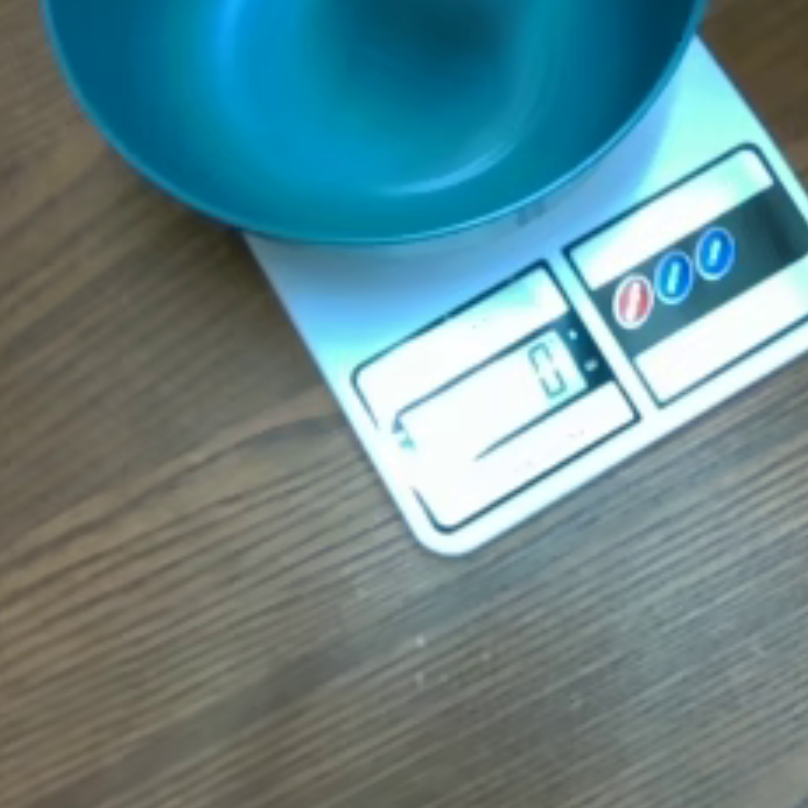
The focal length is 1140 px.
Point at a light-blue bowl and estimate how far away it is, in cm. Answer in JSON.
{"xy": [362, 85], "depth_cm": 34.0}
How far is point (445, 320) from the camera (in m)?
0.337
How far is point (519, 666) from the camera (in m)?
0.332
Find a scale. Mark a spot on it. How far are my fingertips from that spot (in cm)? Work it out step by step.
Where the fingertips would meet: at (450, 741), depth: about 9.5 cm
Scale: at (522, 341), depth: about 33.6 cm
Forward = object depth - fingertip depth = 33.6 - 9.5 = 24.1 cm
Right of the fingertips: about 1.9 cm
Down from the fingertips: about -3.3 cm
Total distance = sqrt(forward^2 + right^2 + down^2) = sqrt(24.1^2 + 1.9^2 + (-3.3)^2) = 24.4 cm
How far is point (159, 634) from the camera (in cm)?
34.0
